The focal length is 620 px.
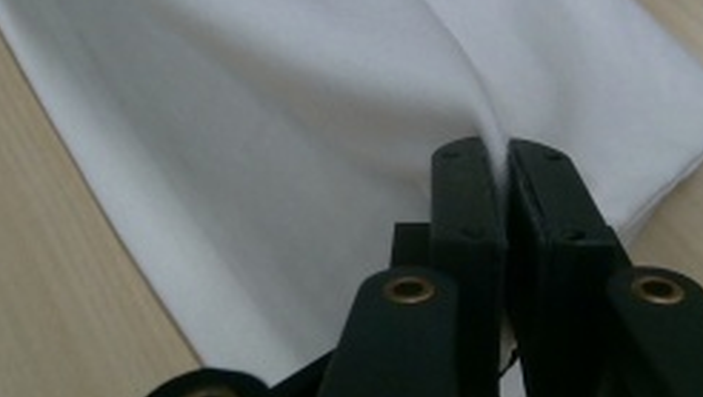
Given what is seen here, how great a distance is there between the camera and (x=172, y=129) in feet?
0.63

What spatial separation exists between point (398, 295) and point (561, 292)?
2.1 cm

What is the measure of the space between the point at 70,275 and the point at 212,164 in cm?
4.6

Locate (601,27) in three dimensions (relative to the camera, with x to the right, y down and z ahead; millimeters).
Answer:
(82, -56, 193)

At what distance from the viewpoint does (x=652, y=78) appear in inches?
7.17

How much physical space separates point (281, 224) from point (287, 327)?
29 mm

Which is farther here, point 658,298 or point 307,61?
point 307,61

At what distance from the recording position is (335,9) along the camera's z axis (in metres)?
0.20

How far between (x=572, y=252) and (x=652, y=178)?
0.11m

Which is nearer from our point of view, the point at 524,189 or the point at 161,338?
the point at 524,189

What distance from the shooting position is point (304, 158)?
0.18 m

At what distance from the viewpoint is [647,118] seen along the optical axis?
0.18 meters

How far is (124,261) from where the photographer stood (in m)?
0.17

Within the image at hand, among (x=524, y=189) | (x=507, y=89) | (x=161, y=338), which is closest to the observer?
(x=524, y=189)

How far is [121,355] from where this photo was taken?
0.16 m

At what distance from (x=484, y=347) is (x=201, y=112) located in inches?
5.41

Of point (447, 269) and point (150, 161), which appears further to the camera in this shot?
point (150, 161)

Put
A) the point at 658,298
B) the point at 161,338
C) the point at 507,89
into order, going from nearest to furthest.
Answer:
the point at 658,298
the point at 161,338
the point at 507,89

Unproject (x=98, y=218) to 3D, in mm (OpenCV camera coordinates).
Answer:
(-68, 5, 180)

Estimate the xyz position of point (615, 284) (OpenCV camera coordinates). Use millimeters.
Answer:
(32, 11, 73)

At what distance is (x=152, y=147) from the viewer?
0.19 metres

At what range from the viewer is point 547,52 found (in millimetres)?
194

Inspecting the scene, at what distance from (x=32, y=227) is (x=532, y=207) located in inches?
5.60
